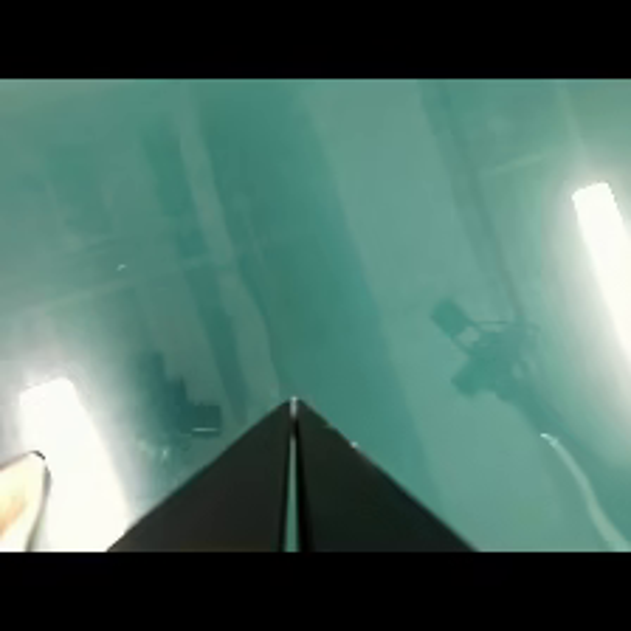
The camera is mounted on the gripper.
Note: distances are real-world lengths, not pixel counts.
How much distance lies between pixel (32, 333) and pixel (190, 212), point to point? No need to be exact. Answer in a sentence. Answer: The Euclidean distance from pixel (32, 333) to pixel (190, 212) measures 13 centimetres.
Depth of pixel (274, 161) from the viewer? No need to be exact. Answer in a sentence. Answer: In this image, the depth of pixel (274, 161) is roughly 45 centimetres.
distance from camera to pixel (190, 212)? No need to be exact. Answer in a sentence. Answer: Pixel (190, 212) lies at roughly 45 centimetres from the camera.
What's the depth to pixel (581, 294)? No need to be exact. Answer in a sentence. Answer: Pixel (581, 294) sits 49 centimetres from the camera.
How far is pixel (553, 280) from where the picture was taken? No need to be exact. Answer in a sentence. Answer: The camera is separated from pixel (553, 280) by 48 centimetres.
